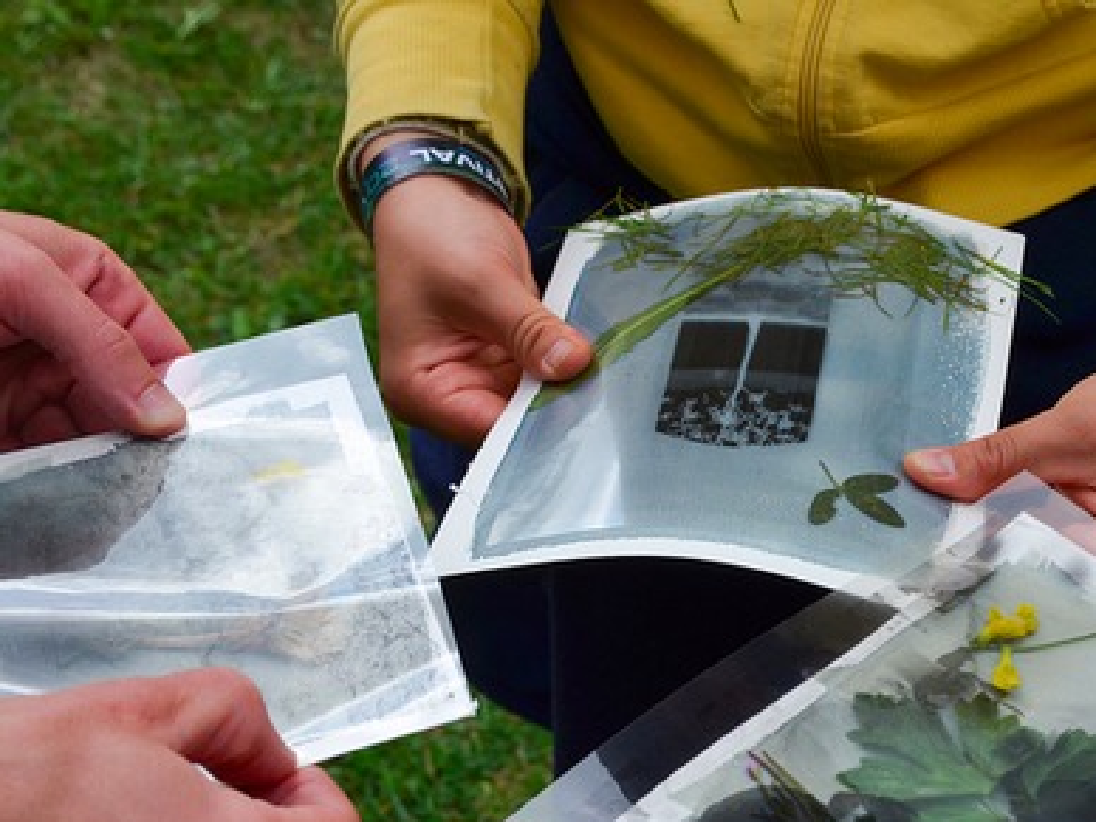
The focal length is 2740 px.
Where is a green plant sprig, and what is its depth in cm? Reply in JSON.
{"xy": [786, 241], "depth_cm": 116.8}
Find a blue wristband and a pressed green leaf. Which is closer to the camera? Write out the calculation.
Blue wristband: pixel (430, 165), depth ~ 119.4 cm
Pressed green leaf: pixel (916, 778), depth ~ 101.3 cm
Comparison: 101.3 < 119.4
Closer: pressed green leaf
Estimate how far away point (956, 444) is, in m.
1.116
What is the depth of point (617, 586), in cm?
118.3
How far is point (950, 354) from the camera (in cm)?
114.6
